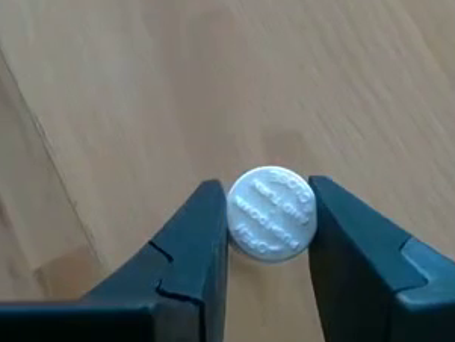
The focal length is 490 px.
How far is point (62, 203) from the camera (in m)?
0.311
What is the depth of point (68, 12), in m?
0.183
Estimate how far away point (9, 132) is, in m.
0.322
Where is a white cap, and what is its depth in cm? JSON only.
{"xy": [269, 214], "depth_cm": 9.5}
